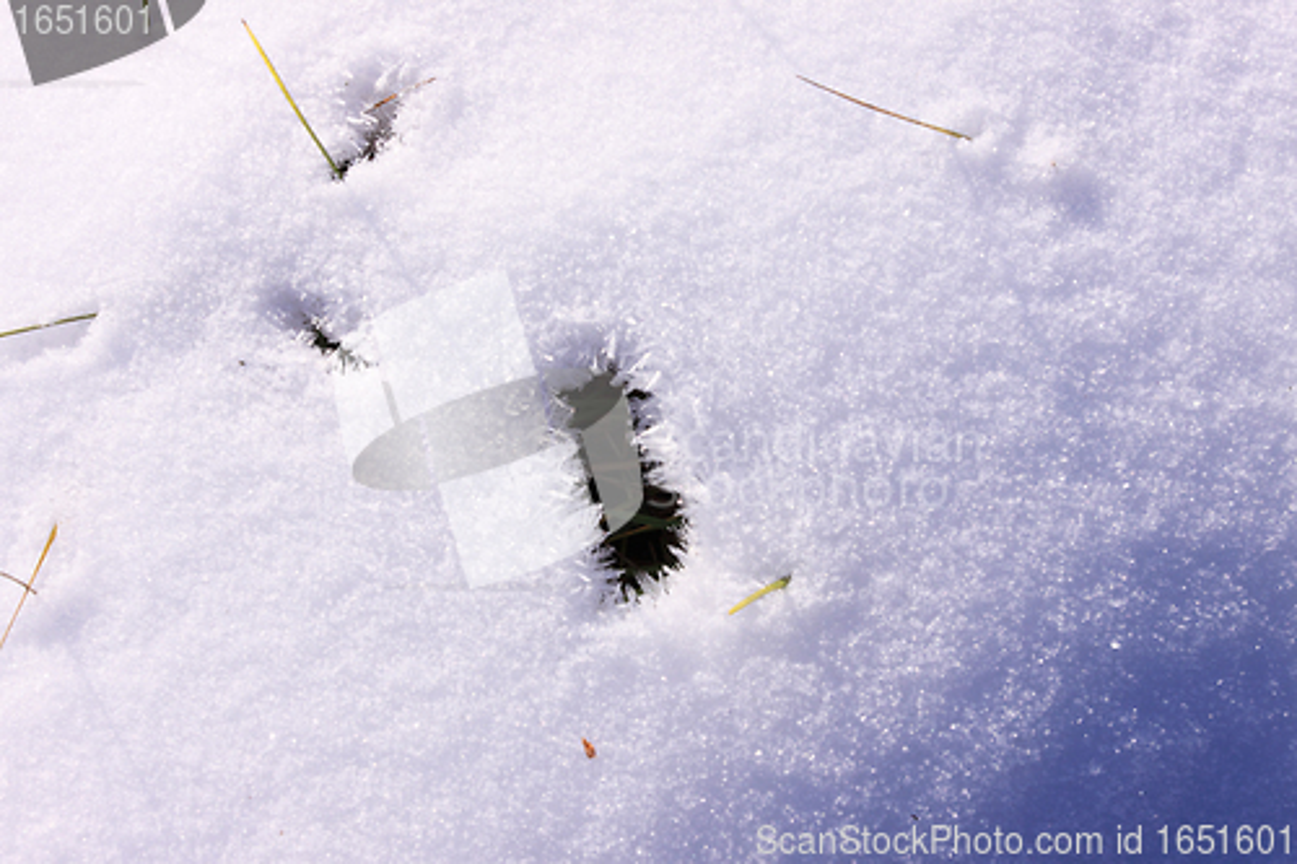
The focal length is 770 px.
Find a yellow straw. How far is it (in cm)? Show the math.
Position in the image: (885, 110)
Opposite edges: (797, 76), (971, 138)
Apparent span = sqrt((971 - 797)^2 + (138 - 76)^2) = 185 px
True span: about 7.0 cm
Depth = focal length * true span / apparent span = 770 * 7.0 / 185 = 29.1 cm
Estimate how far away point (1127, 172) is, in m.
0.292
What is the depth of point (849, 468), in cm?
28.3
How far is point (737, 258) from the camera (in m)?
0.291
